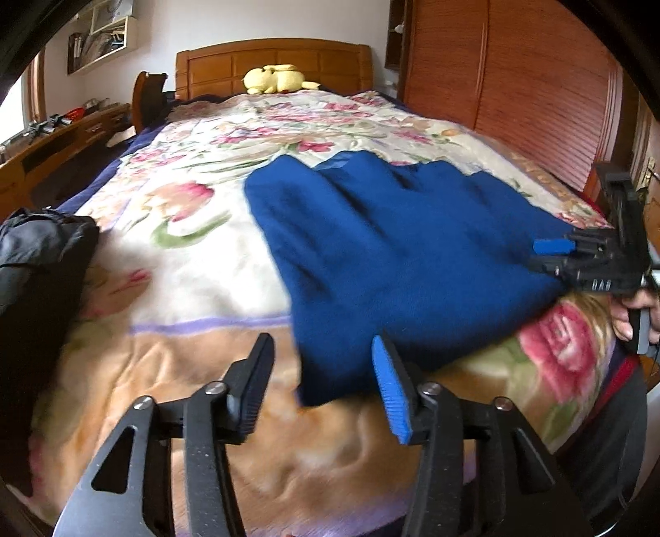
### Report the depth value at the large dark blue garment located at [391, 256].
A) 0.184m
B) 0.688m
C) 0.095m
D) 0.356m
A)

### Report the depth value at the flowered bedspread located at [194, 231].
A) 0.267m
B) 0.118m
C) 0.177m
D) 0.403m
A)

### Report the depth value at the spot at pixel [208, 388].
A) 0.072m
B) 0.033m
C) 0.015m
A)

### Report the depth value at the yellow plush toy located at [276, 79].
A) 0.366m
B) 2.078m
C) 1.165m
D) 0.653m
C)

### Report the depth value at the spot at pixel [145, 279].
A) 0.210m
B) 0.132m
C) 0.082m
A)

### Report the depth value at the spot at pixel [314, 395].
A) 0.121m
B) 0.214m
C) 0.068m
A)

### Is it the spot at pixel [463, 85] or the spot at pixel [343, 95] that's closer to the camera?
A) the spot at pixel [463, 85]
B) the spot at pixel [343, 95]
A)

